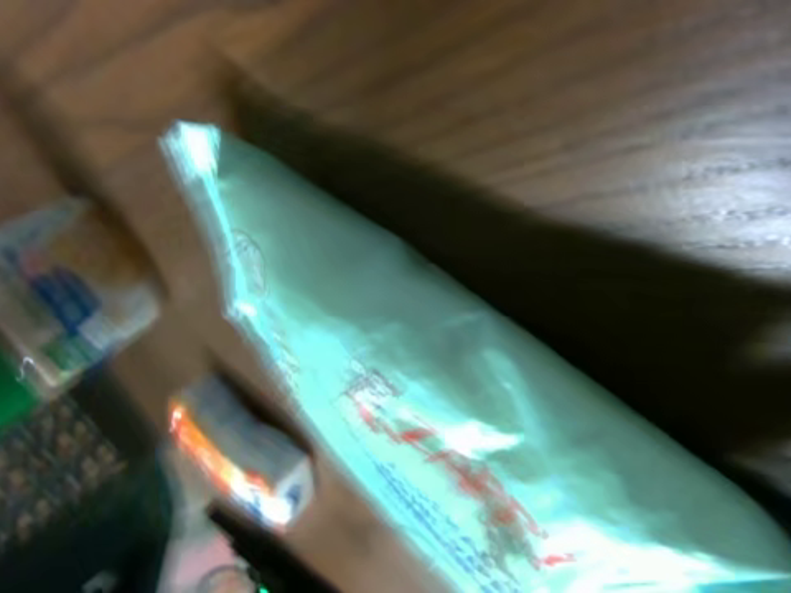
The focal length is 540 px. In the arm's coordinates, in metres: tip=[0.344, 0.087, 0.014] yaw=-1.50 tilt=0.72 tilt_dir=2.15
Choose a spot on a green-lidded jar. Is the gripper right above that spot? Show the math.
Green-lidded jar: at (25, 305)
Where the gripper would land: (508, 374)
Offset right in the picture ≈ -0.176 m
Offset up in the picture ≈ -0.052 m, after correcting for the viewing angle (in raw pixels, the point is above the landing spot)
Picture right, in the arm's axes = (cos(yaw), sin(yaw)) = (cos(-1.50), sin(-1.50)) = (0.071, -0.997)
Picture up, in the arm's axes = (-sin(yaw), cos(yaw)) = (0.997, 0.071)
Move = offset right * picture right + offset up * picture up = -0.176 * (0.071, -0.997) + (-0.052) * (0.997, 0.071) = (-0.064, 0.172) m
New position = tip + move = (0.344, 0.087) + (-0.064, 0.172) = (0.280, 0.259) m
Length of the move = sqrt((-0.064)^2 + 0.172^2) = 0.184 m
Lined up (within 0.02 m)? 0.184 >= 0.02, so no
